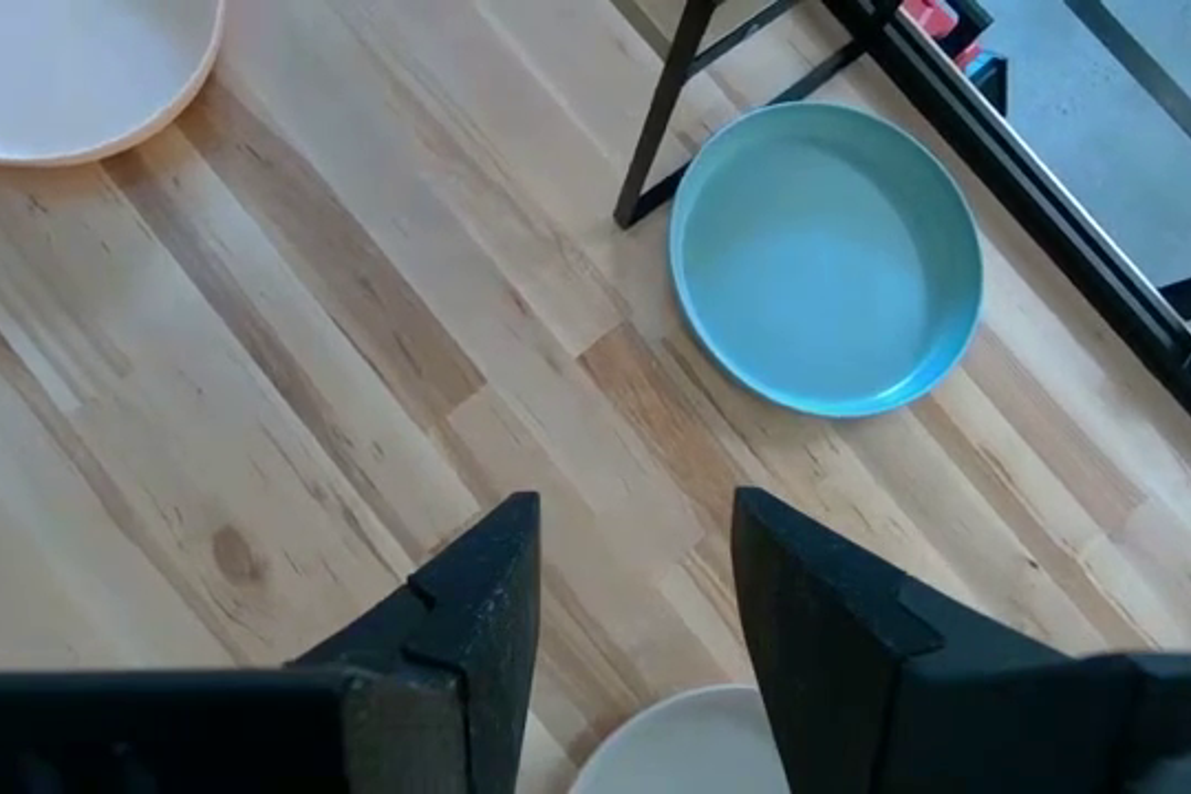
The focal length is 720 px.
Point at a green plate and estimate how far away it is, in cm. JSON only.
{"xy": [825, 256], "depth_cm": 42.1}
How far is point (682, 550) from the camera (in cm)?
38.2
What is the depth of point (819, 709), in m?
0.076
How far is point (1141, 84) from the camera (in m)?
1.563
